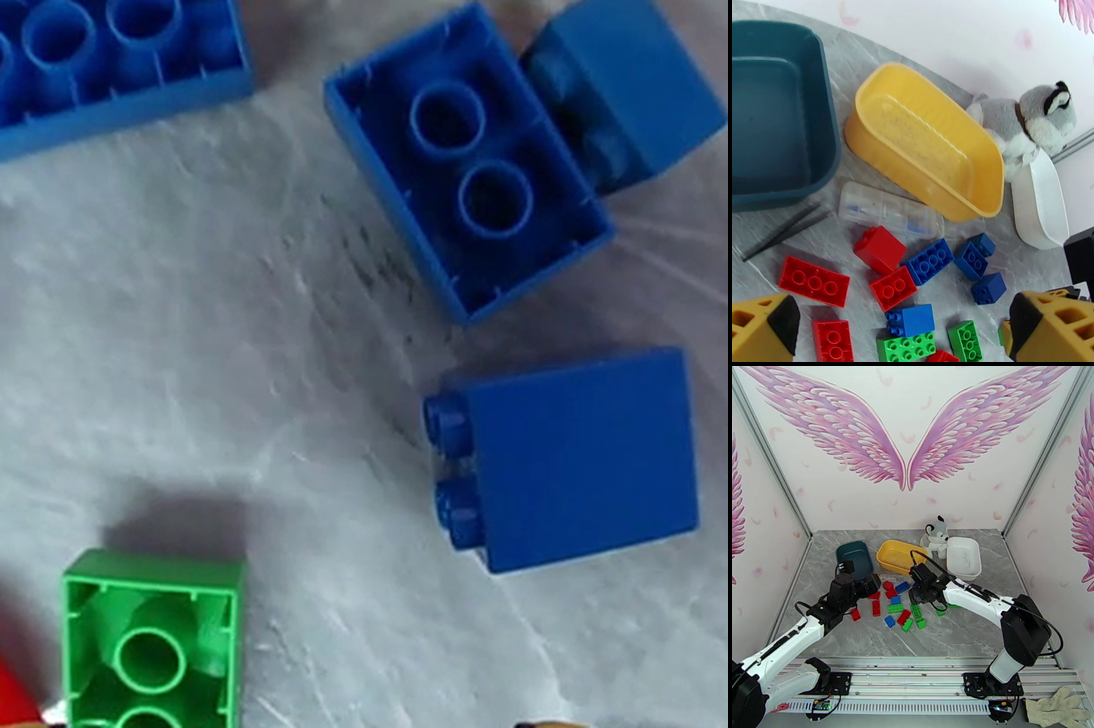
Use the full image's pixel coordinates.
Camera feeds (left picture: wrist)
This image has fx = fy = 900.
Input: What's the distance between the point at column 642, row 60 and the upside-down green brick at column 149, row 712?
Output: Straight line: 146 mm.
Input: How much distance separates the camera from the upside-down green brick at column 149, row 712?
Output: Close to 157 mm.
Input: how far between the point at column 32, row 704 and the point at column 40, row 162
Output: Close to 113 mm.
